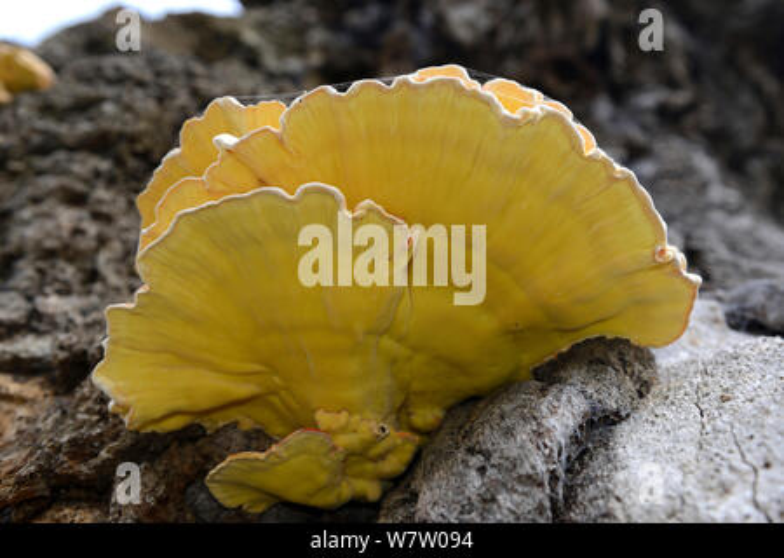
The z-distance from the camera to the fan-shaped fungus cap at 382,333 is 27.2cm.
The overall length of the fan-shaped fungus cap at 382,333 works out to 23.0cm.
